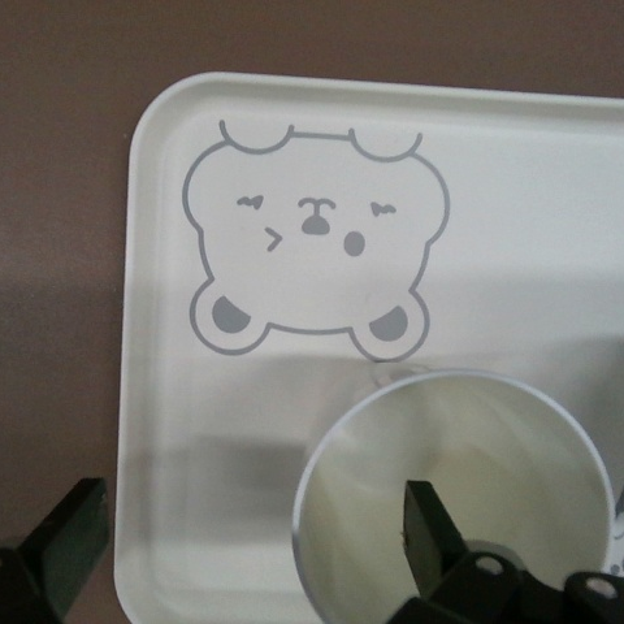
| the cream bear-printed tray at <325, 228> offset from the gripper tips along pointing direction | 4.1 centimetres. |
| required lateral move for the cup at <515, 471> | Right. |
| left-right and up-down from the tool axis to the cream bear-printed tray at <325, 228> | 2.5 centimetres to the right; 9.4 centimetres up. |
